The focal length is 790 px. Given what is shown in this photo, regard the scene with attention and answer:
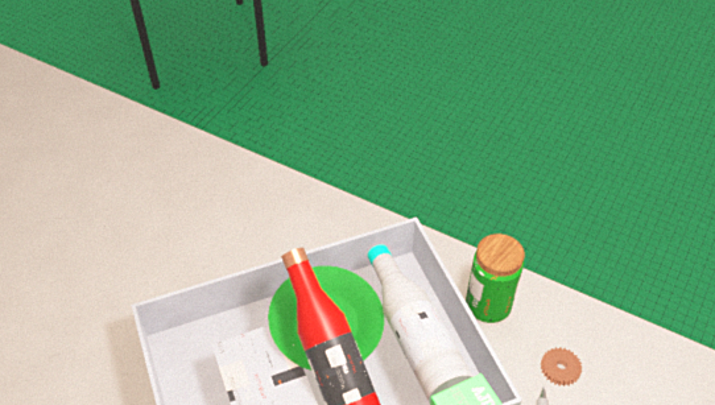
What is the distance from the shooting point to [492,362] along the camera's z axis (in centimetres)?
96.3

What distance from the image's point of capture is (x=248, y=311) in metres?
1.083

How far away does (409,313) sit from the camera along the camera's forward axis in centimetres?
95.2

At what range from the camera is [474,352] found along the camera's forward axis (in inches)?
40.05

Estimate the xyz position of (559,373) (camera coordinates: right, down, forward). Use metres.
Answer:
(0.260, 0.220, 1.011)

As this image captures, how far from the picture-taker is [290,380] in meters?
0.944

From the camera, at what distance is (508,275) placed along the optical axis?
39.01 inches

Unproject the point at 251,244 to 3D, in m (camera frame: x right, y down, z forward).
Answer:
(-0.157, 0.063, 1.164)

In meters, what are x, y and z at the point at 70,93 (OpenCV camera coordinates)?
(-0.504, -0.192, 1.386)

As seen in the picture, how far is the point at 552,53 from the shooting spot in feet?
9.246

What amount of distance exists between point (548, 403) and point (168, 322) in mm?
506

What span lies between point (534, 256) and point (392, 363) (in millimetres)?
1279

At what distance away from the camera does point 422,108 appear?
103.48 inches

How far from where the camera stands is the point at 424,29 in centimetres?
290.9
